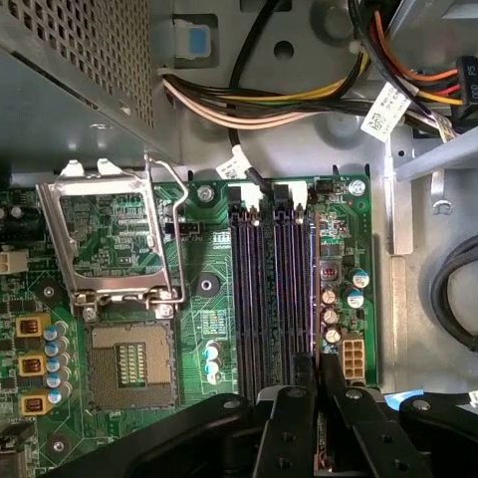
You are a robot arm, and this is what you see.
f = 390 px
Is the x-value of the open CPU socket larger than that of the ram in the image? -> No.
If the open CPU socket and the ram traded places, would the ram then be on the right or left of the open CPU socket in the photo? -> Left.
